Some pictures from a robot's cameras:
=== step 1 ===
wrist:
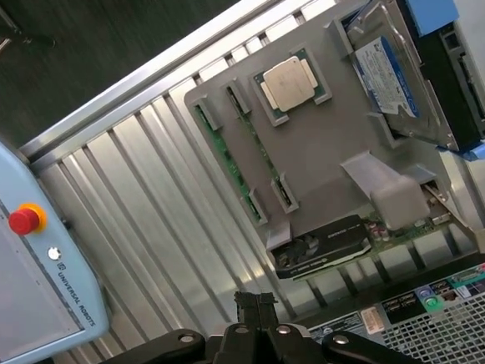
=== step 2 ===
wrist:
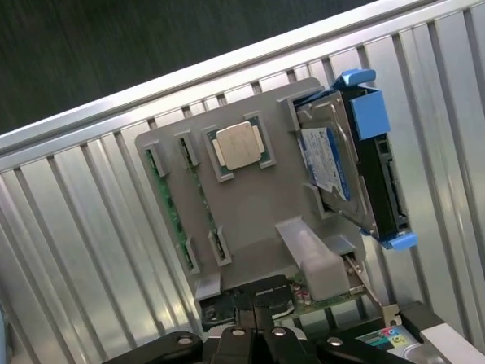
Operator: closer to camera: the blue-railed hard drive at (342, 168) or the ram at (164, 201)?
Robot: blue-railed hard drive
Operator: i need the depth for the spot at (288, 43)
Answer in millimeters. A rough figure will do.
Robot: 342
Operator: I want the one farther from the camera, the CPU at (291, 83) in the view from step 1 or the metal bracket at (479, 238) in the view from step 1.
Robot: CPU
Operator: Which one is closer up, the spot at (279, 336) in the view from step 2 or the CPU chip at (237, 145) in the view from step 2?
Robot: spot at (279, 336) in the view from step 2
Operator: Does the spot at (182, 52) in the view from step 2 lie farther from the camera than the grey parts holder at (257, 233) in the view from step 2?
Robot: yes
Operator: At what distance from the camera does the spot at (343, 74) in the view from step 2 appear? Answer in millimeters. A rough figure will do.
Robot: 197
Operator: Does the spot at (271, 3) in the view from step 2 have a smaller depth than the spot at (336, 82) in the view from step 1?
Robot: no
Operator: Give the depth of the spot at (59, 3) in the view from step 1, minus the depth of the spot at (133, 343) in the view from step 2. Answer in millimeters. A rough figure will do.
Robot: 772
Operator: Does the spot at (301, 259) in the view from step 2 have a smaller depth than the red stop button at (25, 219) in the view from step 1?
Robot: yes
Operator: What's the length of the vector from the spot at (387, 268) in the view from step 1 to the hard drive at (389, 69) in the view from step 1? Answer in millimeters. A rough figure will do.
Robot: 241
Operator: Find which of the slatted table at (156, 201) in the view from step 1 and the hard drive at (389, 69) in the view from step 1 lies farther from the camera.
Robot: slatted table
